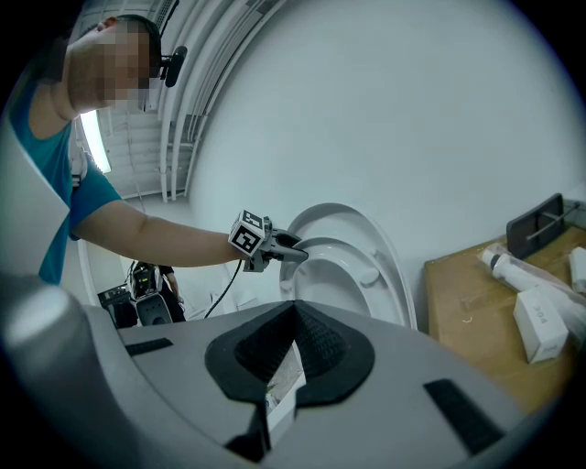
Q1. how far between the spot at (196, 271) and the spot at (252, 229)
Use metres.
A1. 2.60 meters

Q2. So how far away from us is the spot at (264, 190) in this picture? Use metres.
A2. 0.85 meters

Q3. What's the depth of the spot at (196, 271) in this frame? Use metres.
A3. 2.13 meters

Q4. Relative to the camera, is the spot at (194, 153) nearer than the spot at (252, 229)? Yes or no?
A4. no

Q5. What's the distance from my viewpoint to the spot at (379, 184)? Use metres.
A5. 0.44 meters

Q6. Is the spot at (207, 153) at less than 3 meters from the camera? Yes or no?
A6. yes

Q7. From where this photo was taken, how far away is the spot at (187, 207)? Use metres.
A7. 2.32 meters

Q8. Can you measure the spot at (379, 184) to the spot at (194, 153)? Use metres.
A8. 2.18 meters

